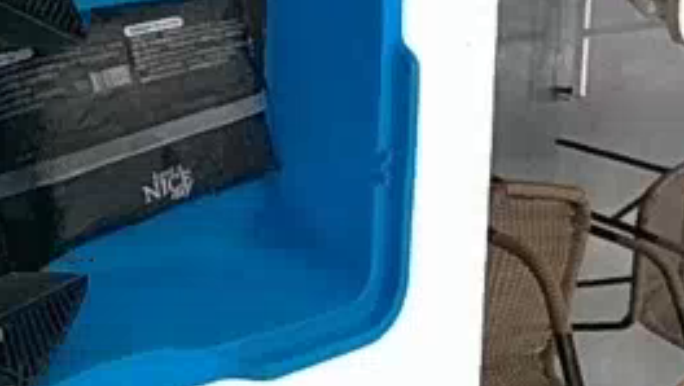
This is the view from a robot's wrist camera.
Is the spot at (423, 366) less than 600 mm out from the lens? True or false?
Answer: True.
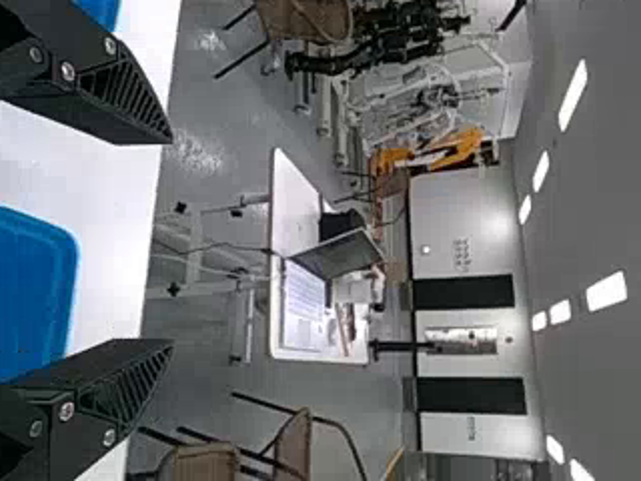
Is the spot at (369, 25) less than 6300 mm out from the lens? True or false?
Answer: True.
